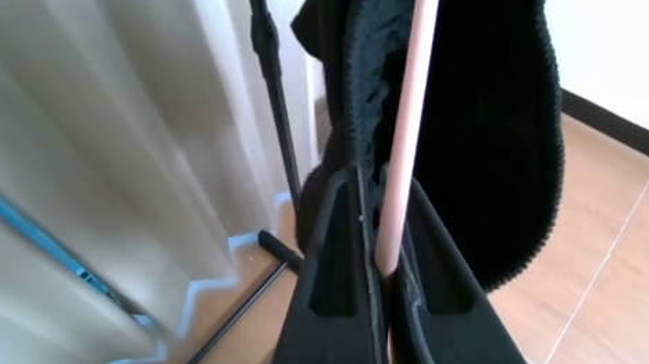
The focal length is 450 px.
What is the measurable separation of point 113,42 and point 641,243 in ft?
4.611

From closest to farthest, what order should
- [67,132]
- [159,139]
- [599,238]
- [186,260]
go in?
1. [67,132]
2. [159,139]
3. [186,260]
4. [599,238]

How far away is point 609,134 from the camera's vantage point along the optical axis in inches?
59.46

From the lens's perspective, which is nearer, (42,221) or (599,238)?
(42,221)

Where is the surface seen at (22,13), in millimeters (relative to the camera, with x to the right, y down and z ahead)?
(-358, -201, 554)

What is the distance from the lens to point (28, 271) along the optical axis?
0.747m

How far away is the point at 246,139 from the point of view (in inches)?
39.52

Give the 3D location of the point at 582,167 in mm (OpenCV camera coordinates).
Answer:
(840, -47, 1438)

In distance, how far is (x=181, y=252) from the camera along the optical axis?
1032 mm

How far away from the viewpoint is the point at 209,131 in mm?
898

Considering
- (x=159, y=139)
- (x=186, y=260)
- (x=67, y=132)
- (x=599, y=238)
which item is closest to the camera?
(x=67, y=132)

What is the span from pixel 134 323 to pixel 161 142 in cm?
48.8

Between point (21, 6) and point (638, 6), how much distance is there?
1.448 m

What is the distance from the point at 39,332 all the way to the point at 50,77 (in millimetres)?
501

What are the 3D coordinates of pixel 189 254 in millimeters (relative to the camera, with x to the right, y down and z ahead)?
(-314, 172, 1063)

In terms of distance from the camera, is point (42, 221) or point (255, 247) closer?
point (42, 221)

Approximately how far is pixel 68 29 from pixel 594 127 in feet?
5.161

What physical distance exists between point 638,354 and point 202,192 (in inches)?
44.37

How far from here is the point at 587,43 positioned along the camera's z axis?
1426mm

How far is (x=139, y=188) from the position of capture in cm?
84.0

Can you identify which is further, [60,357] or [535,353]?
[535,353]

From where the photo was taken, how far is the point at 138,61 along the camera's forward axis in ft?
2.295

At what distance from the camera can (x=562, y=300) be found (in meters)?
1.178
